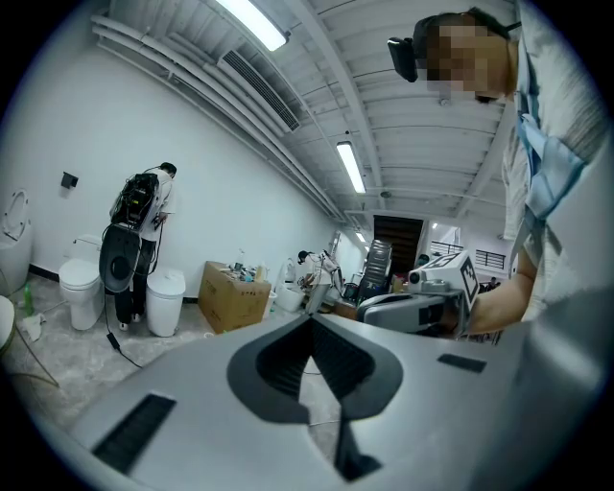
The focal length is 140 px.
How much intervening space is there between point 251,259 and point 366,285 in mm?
2522

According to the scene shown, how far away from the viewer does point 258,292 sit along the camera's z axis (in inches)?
62.23

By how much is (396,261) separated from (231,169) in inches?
184.94

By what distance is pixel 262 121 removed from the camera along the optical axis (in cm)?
153.7

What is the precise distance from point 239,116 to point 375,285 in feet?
12.449

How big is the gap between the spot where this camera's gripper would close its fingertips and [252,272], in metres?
1.824

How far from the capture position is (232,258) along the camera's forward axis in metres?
2.094

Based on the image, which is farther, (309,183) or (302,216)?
(302,216)

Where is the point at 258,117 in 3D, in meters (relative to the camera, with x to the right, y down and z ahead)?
(-0.622, -1.658, 1.476)

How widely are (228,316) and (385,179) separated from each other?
319.7 centimetres

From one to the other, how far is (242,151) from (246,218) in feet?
3.437

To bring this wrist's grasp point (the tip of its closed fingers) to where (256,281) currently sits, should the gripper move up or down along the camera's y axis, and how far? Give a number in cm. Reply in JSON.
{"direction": "down", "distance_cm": 39.1}

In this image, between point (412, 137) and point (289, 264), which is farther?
point (289, 264)

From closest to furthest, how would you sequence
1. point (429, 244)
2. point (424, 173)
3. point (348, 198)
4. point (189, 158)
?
1. point (189, 158)
2. point (424, 173)
3. point (429, 244)
4. point (348, 198)

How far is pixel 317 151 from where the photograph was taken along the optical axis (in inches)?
88.49

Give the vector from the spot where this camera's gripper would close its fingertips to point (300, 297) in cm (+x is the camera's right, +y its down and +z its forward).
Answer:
(-12.0, 102.1, 269.9)

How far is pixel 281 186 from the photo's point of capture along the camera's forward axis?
265.7 cm

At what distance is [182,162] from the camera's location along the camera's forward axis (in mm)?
1268

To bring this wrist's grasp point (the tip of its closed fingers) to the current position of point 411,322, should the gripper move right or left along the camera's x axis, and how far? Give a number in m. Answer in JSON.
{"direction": "right", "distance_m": 0.103}

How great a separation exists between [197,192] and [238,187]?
61.0 cm

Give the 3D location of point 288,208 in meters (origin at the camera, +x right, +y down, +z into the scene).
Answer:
(-0.372, -0.742, 2.919)

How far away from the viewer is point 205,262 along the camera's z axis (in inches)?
68.87

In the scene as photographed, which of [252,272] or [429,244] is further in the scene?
[429,244]

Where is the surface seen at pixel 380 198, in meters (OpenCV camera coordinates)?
(1.551, -0.977, 2.770)

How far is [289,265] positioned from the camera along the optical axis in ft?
9.901

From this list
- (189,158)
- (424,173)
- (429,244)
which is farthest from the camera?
(429,244)

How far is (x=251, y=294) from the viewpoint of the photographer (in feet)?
4.924
